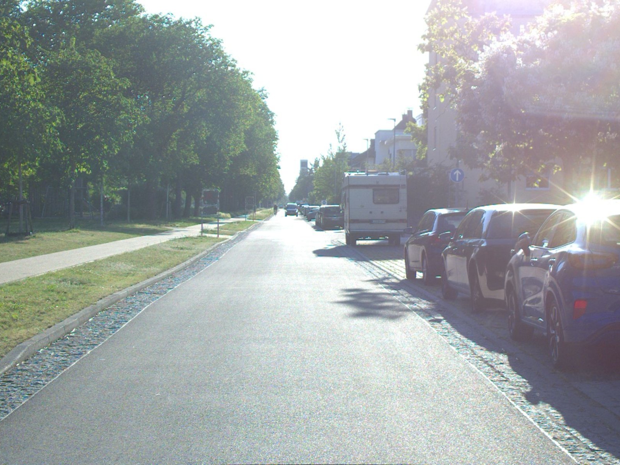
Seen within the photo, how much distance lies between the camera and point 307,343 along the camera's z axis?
14093mm

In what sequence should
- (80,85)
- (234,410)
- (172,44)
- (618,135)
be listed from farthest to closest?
(172,44) > (80,85) > (618,135) > (234,410)

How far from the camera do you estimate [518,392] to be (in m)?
11.1

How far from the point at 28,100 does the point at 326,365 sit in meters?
32.5

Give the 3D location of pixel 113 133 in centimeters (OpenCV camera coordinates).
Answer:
(-770, -387, 5207)

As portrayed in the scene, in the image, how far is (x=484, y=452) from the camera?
8.30 metres

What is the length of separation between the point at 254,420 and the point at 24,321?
754 centimetres

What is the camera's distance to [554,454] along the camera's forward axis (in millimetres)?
8365

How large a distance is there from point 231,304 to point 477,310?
3589mm

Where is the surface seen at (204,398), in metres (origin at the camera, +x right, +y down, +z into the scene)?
(-0.81, 1.27, 10.24)

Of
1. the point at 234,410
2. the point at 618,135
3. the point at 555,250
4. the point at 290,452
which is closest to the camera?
the point at 290,452

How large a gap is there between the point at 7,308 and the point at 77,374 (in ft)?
17.3

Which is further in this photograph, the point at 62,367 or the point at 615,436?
the point at 62,367

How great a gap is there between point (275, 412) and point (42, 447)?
1.92 m

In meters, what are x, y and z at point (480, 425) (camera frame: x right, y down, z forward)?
(1.19, 1.34, 9.28)

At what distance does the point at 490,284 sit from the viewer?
58.1 feet

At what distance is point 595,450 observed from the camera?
28.2ft

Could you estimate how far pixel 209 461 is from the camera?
7.84m

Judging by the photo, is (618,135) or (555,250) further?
(618,135)

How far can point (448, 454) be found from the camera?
8.21 metres

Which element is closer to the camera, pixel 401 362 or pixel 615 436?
pixel 615 436

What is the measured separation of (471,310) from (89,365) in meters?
7.47

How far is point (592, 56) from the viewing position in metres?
29.5
